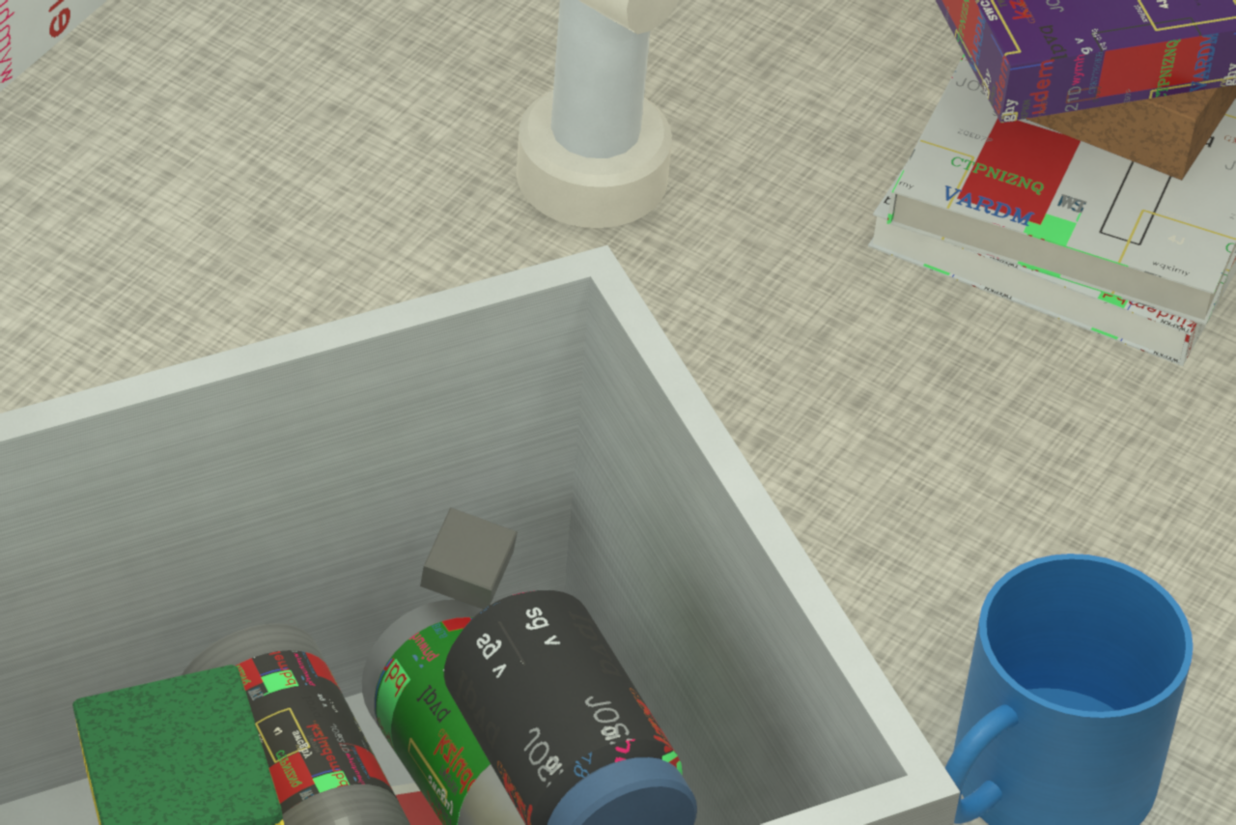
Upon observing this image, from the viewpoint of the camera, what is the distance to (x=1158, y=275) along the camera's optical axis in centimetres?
190.8

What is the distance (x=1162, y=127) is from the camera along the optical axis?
1.937 meters

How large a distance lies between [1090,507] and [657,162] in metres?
0.271

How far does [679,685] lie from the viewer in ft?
5.460

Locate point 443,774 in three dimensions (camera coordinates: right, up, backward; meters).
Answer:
(-0.068, -0.140, -1.587)

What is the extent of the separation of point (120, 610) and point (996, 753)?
0.367 meters

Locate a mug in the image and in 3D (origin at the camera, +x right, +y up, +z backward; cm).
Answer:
(1077,662), at (19.8, -10.8, -176.7)

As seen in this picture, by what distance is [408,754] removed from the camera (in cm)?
161.9

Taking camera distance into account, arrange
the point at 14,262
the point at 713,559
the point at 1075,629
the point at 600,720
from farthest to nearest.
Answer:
1. the point at 14,262
2. the point at 1075,629
3. the point at 713,559
4. the point at 600,720

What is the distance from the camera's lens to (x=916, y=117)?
6.685 feet

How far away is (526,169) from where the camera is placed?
6.433 ft

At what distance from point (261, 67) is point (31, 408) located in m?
0.502

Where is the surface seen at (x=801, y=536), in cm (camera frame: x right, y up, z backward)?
(8.3, -5.6, -183.9)

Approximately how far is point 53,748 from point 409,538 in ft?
0.559

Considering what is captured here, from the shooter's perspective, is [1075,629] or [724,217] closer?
[1075,629]

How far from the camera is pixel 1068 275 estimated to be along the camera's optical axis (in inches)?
76.06

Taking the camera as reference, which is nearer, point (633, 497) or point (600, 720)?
point (600, 720)

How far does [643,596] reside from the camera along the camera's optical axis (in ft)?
5.496
